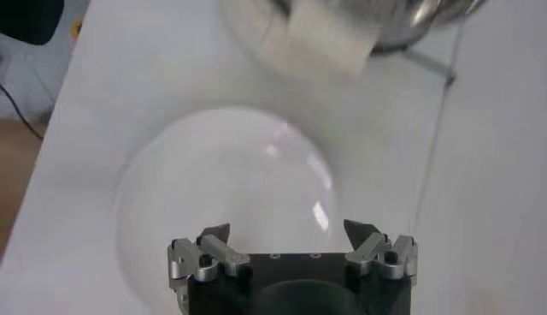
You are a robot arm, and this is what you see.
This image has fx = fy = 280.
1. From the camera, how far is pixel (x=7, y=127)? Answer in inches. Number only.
36.3
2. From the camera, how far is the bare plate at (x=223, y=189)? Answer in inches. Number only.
15.9
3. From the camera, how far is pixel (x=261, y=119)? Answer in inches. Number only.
15.7
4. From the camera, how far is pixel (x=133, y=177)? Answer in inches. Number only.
13.9
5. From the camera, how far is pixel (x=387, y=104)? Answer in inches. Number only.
19.5
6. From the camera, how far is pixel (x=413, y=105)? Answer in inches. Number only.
20.2
